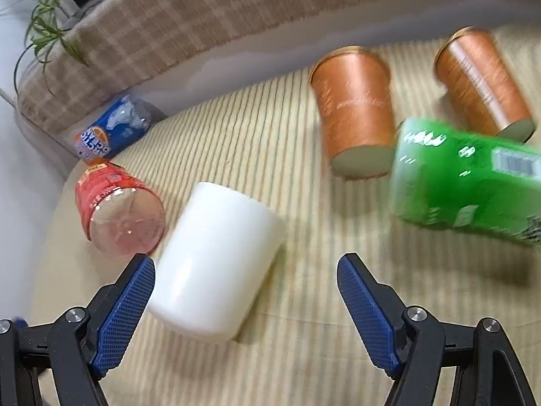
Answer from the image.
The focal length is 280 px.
Input: To crop this photo so the white cup is cut out but the green pack stays in, which side should be trimmed: left or right?
1: left 2: right
Output: 1
Input: Swiping on a touchscreen showing this image from the green pack straight over to the white cup, would the swipe go left or right?
1: right 2: left
Output: 2
